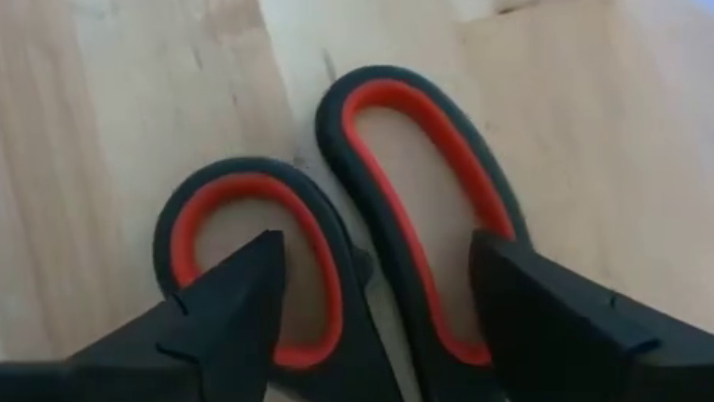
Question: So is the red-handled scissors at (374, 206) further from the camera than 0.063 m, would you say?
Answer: yes

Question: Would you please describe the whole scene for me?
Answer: A pair of scissors with dark handles lined in red lies on a light wooden surface. Two dark gripper fingers reach in from the lower left and lower right corners, in front of the handles. The view is close up and slightly blurry.

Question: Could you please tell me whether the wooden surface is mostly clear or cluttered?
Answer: Mostly clear

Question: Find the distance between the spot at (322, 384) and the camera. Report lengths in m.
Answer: 0.092

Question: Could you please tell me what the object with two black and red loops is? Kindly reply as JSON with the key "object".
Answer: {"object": "scissors"}

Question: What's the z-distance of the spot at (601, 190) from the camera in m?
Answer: 0.103

